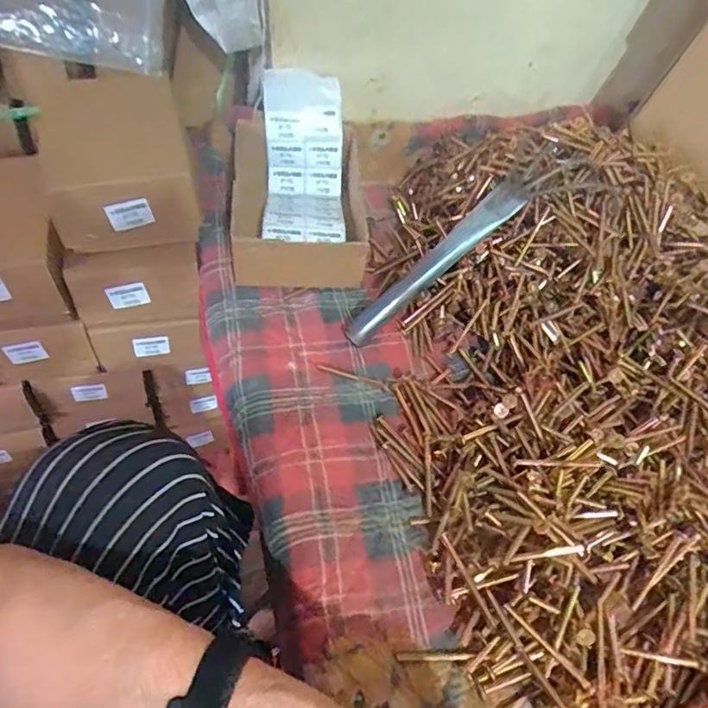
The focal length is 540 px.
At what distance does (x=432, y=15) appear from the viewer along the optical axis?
64.4cm

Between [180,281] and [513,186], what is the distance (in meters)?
0.358

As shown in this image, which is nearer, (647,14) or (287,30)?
(287,30)

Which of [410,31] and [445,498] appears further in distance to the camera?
[410,31]

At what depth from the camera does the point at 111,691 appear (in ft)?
0.866

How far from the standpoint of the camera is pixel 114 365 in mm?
664

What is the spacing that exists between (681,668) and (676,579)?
62 mm

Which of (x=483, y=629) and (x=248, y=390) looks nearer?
(x=483, y=629)

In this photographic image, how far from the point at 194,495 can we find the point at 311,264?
262mm

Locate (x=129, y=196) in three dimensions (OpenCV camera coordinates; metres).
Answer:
(-0.207, -0.145, 0.498)

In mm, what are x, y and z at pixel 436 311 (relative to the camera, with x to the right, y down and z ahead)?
(86, -45, 566)

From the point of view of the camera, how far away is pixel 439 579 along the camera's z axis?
1.304ft

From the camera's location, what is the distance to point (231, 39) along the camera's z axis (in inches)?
22.76

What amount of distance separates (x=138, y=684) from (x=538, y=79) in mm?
810

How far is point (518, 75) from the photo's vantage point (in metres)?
0.732

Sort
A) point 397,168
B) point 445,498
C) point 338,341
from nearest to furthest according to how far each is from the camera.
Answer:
point 445,498 → point 338,341 → point 397,168

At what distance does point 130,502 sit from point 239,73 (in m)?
0.534

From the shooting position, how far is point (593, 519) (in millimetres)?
425

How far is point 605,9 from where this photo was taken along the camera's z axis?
704 millimetres

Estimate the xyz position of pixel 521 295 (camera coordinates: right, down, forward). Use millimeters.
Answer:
(171, -59, 551)

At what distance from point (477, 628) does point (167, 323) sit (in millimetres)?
449

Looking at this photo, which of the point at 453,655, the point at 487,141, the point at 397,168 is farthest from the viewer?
the point at 397,168

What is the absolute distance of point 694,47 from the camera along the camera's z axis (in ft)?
2.051
